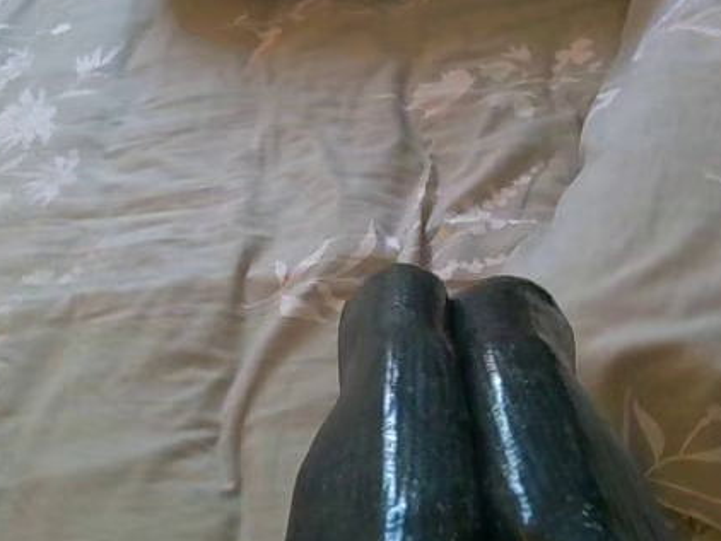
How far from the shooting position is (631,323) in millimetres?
321

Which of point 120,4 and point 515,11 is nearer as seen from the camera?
point 515,11

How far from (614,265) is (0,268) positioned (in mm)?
477

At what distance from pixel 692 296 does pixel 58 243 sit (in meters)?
0.483

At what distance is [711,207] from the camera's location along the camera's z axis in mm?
354

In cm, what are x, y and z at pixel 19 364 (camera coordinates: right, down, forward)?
(-24.5, 6.8, 50.4)

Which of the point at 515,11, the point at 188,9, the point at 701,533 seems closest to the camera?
the point at 701,533

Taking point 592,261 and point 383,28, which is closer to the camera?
point 592,261

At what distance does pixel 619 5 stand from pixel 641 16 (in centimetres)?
8.1

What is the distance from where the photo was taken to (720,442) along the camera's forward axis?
0.991 feet

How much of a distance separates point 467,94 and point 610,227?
0.921 feet

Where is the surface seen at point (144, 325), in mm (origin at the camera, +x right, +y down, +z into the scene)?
(-157, 40, 507)

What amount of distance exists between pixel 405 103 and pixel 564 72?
14.7 cm

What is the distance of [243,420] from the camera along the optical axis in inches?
17.65

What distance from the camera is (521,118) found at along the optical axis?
1.906ft

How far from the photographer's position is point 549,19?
65.1 cm

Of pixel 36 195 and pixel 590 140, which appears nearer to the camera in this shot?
pixel 590 140

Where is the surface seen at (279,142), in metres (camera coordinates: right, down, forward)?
(-0.071, -0.113, 0.608)

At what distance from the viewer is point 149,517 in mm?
418

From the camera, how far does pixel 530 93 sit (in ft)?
1.967

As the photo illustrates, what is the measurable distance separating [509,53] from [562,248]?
318 millimetres

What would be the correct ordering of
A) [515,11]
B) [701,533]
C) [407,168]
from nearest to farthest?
[701,533], [407,168], [515,11]

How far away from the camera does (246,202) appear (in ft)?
1.865
